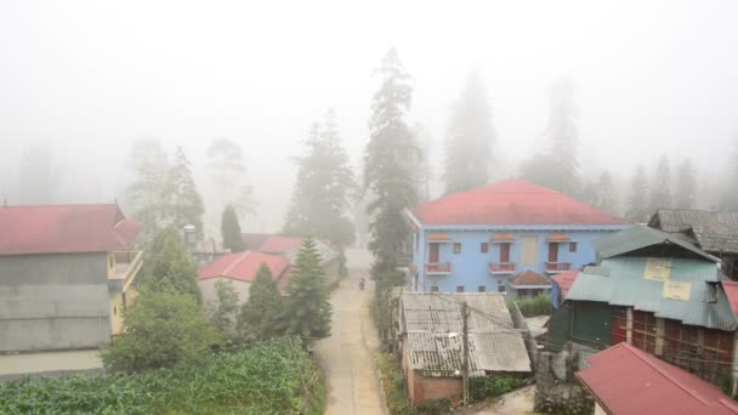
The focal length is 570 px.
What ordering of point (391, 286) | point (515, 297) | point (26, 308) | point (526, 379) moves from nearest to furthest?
point (526, 379) → point (26, 308) → point (515, 297) → point (391, 286)

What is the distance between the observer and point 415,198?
1615 inches

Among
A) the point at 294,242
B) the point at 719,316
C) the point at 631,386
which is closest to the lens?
the point at 631,386

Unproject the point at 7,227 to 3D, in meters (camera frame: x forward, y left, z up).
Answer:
(27.33, 17.19, -0.95)

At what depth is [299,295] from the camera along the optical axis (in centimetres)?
2764

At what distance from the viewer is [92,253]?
26984 millimetres

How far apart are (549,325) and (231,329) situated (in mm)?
16452

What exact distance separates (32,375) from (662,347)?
2600 centimetres

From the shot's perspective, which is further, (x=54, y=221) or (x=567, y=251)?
(x=567, y=251)

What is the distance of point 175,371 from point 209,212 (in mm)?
54167

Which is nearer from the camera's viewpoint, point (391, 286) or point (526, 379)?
point (526, 379)

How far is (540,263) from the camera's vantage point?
115 ft

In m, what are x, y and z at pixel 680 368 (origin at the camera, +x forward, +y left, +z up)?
(18.89, -10.24, -5.29)

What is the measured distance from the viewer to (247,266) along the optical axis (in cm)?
3509

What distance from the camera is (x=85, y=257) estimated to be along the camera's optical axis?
27000 mm

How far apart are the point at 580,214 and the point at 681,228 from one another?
283 inches

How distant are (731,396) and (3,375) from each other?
93.4 feet

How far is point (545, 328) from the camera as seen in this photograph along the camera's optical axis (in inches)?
1039

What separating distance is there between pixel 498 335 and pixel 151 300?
1486 centimetres

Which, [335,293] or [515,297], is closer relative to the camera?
[515,297]

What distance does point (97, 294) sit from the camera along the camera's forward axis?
89.3 feet

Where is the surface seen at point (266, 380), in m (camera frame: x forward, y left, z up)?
(23.64, 4.22, -7.12)

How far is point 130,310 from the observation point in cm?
2536
